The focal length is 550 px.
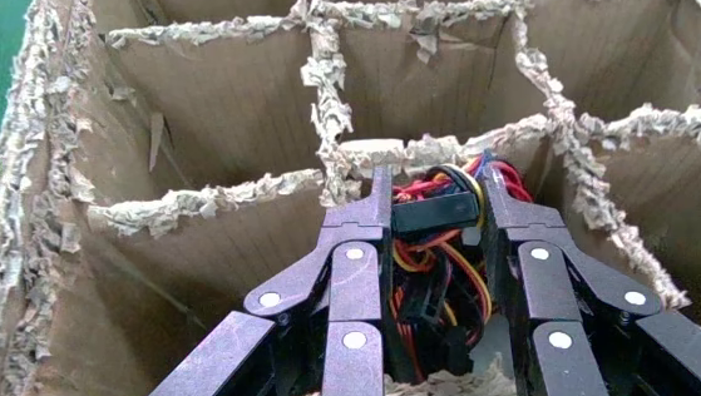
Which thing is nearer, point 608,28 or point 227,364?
point 227,364

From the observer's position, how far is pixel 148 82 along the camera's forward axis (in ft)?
0.87

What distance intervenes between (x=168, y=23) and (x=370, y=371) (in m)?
0.29

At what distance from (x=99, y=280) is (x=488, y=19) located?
0.645 feet

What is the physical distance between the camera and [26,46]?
0.22 meters

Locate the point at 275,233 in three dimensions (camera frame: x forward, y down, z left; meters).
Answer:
(0.218, 0.014, 0.029)

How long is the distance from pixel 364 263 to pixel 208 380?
0.04 meters

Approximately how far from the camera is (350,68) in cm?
26.8

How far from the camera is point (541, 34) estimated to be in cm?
26.0

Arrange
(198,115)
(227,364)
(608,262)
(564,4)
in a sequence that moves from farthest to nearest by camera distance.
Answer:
(198,115) > (564,4) > (608,262) > (227,364)

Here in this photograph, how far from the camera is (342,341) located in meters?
0.09

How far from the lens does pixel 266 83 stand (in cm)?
27.2

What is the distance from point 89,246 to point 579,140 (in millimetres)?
186

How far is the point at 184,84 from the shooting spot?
0.27 meters

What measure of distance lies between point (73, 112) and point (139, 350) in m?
0.10

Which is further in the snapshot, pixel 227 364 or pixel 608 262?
pixel 608 262

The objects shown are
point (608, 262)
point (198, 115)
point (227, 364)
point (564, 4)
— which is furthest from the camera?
point (198, 115)

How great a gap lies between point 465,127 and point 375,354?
0.24 meters

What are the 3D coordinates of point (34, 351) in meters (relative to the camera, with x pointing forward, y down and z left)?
(0.176, 0.047, 0.096)

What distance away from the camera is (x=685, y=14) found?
0.811 feet

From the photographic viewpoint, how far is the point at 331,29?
0.783 ft

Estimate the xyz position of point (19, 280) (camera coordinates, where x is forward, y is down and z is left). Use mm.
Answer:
(178, 25, 101)

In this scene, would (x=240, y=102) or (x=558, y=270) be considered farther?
(x=240, y=102)
